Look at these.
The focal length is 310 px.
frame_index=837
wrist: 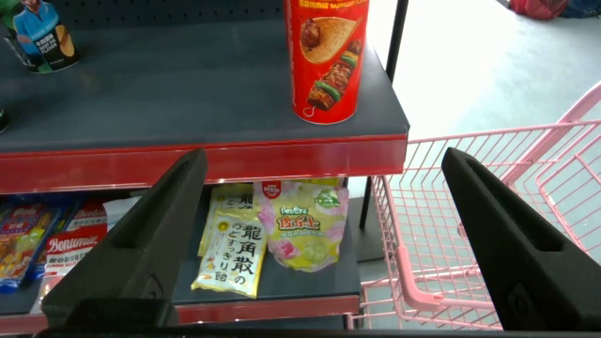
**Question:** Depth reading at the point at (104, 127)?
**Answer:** 30 cm

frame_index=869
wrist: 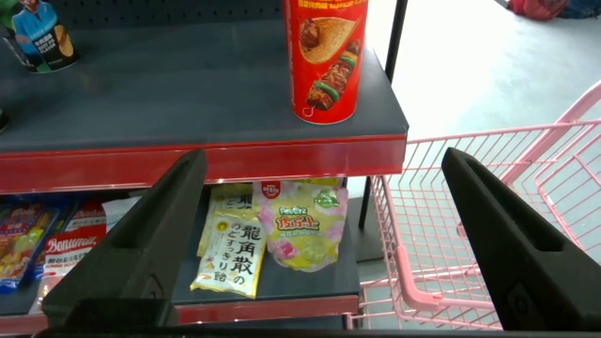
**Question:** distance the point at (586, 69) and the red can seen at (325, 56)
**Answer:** 283 cm

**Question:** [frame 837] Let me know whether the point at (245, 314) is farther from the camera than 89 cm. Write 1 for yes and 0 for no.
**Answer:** 0

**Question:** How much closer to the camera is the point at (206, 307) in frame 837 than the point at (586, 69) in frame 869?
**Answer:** 151 cm

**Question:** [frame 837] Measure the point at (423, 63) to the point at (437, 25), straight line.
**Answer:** 58 cm

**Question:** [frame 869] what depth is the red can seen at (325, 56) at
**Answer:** 25 cm

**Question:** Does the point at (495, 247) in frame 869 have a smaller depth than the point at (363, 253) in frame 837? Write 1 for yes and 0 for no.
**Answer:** 1

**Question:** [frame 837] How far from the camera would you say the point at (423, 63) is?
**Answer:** 220 cm

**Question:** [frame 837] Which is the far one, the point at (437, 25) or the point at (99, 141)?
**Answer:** the point at (437, 25)

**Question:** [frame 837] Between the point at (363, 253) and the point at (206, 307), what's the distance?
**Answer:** 74 cm

